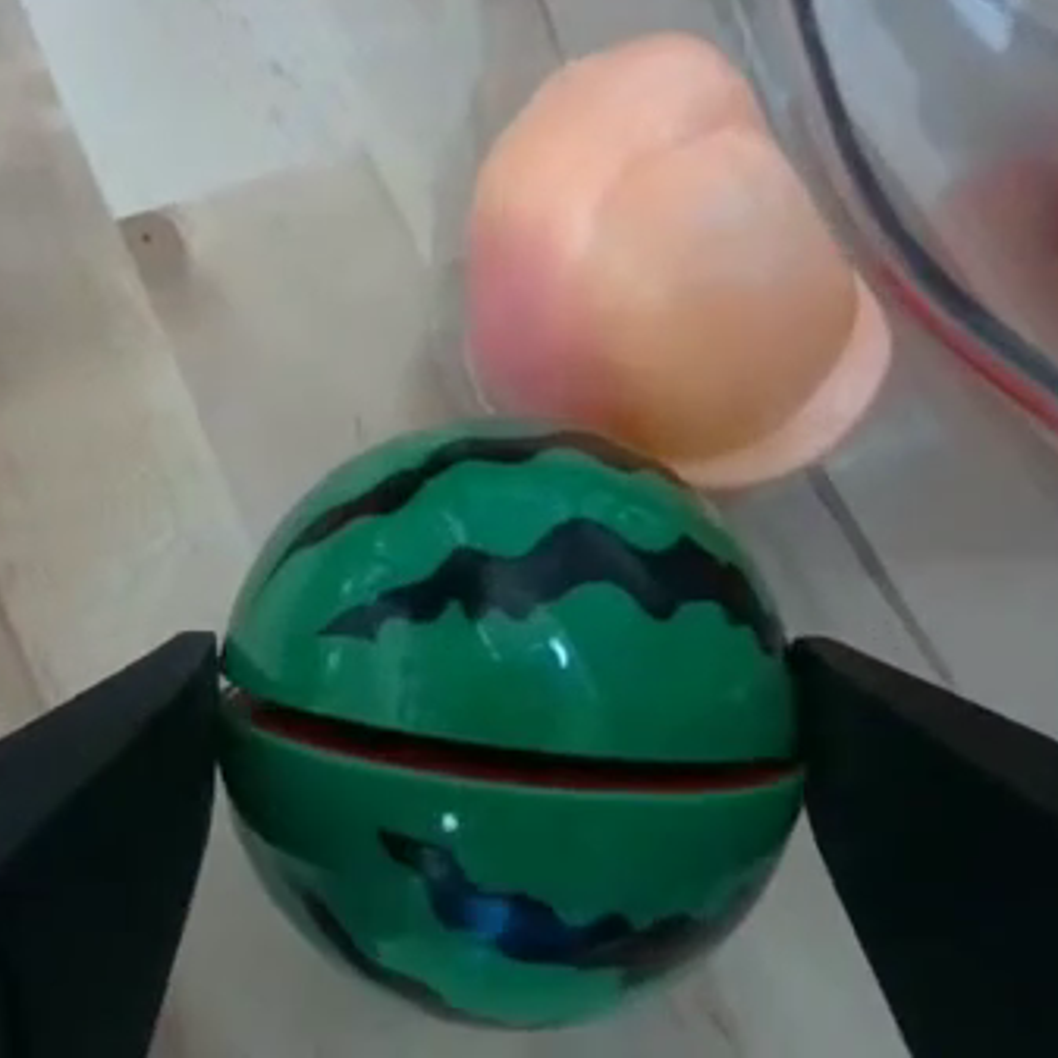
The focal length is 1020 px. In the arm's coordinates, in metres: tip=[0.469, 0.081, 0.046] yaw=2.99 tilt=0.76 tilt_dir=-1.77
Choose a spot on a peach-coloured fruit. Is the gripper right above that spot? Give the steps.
Peach-coloured fruit: pixel (667, 259)
Spot straight below the gripper: (504, 679)
Error right in the image ≈ 0.019 m
Error up in the image ≈ 0.047 m
Image right, in the arm's axes = (cos(yaw), sin(yaw)) = (cos(2.99), sin(2.99)) = (-0.989, 0.151)
Image up, in the arm's axes = (-sin(yaw), cos(yaw)) = (-0.151, -0.989)
Move = error right · image right + error up · image up = 0.019 · (-0.989, 0.151) + 0.047 · (-0.151, -0.989) = (-0.026, -0.044) m
Target = tip + move = (0.469, 0.081) + (-0.026, -0.044) = (0.443, 0.037) m
Distance to move = √((-0.026)² + (-0.044)²) = 0.051 m
Lined up (within 0.02 m)? 0.051 ≥ 0.02, so no
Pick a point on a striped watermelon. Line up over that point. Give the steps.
Striped watermelon: pixel (510, 723)
Spot straight below the gripper: (504, 679)
Error right in the image ≈ -0.003 m
Error up in the image ≈ -0.009 m
Image right, in the arm's axes = (cos(yaw), sin(yaw)) = (cos(2.99), sin(2.99)) = (-0.989, 0.151)
Image up, in the arm's axes = (-sin(yaw), cos(yaw)) = (-0.151, -0.989)
Move = error right · image right + error up · image up = -0.003 · (-0.989, 0.151) + (-0.009) · (-0.151, -0.989) = (0.004, 0.008) m
Target = tip + move = (0.469, 0.081) + (0.004, 0.008) = (0.473, 0.089) m
Distance to move = √(0.004² + 0.008²) = 0.009 m
Lined up to begin with (within 0.02 m)? 0.009 < 0.02, so yes
